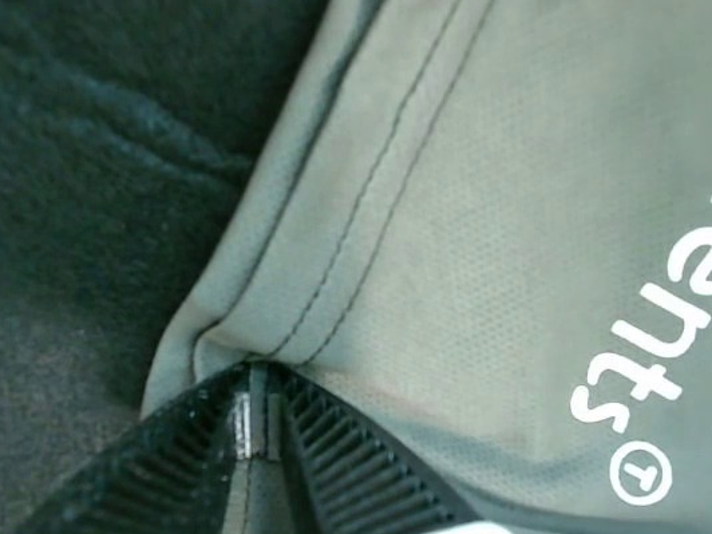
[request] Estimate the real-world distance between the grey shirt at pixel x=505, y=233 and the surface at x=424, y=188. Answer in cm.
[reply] 2.1
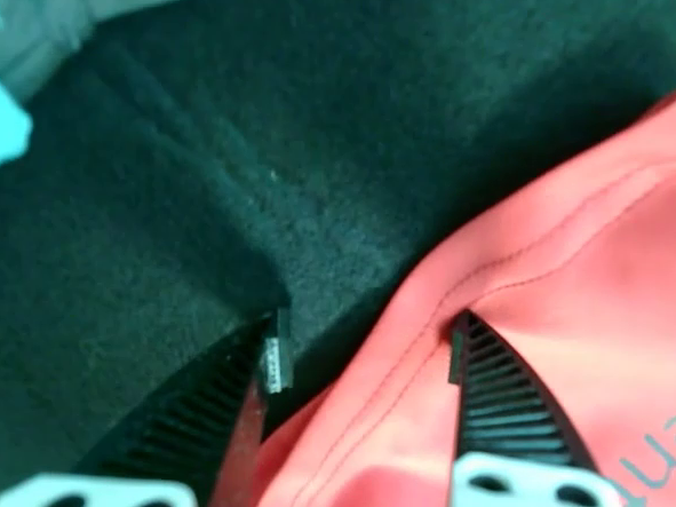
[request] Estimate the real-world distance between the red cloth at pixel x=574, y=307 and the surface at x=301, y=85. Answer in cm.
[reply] 9.4
